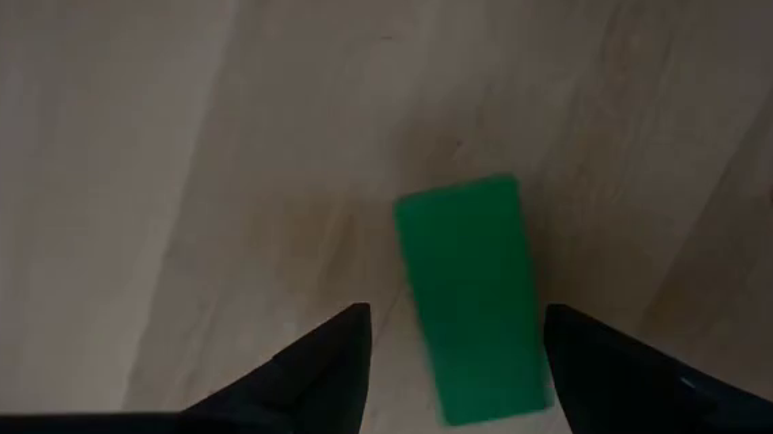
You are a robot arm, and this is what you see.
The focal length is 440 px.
Measured along its longest side, the green block near (469,299) is about 6 cm.
The green block near (469,299) is at a depth of 11 cm.
In reality, the green block near (469,299) is 3 cm wide.
